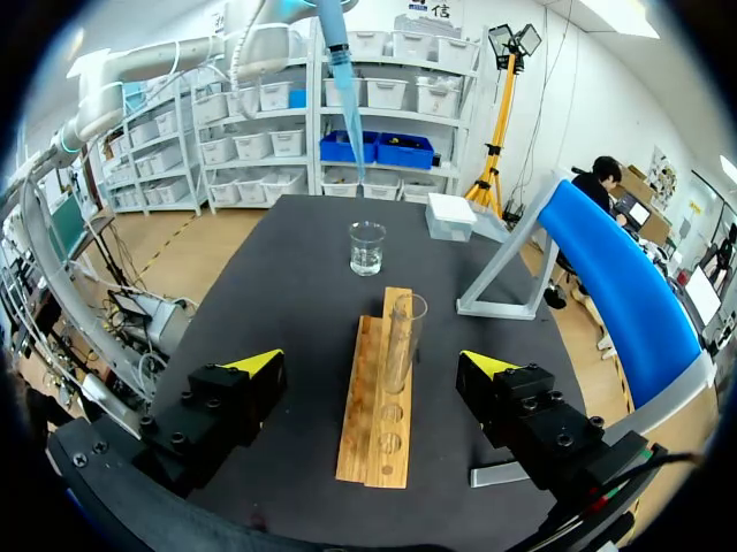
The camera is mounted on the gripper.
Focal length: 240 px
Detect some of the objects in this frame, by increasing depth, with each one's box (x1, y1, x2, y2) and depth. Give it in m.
1. white storage bin: [193, 93, 228, 125], 1.347 m
2. white storage bin: [417, 84, 459, 118], 1.353 m
3. white storage bin: [365, 78, 408, 109], 1.382 m
4. white storage bin: [259, 82, 291, 112], 1.425 m
5. white storage bin: [324, 78, 362, 107], 1.431 m
6. blue plastic bin: [320, 131, 381, 164], 1.604 m
7. blue plastic bin: [378, 133, 434, 170], 1.612 m
8. white storage bin: [202, 137, 235, 164], 1.665 m
9. white storage bin: [233, 132, 272, 160], 1.675 m
10. white storage bin: [269, 130, 305, 158], 1.702 m
11. white storage bin: [261, 168, 306, 205], 1.967 m
12. white storage bin: [322, 168, 359, 198], 2.064 m
13. white storage bin: [363, 169, 401, 200], 2.091 m

